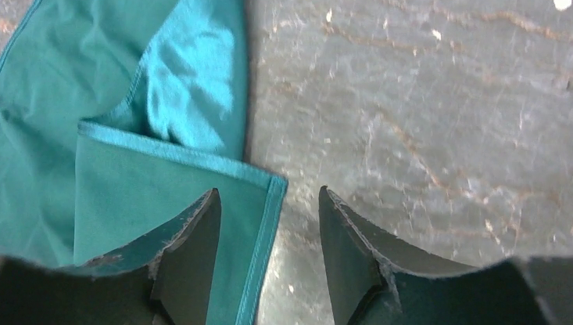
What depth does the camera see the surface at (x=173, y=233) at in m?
Approx. 0.093 m
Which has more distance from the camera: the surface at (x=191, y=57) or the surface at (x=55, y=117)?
The surface at (x=55, y=117)
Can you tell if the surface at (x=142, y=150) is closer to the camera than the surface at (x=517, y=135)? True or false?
False
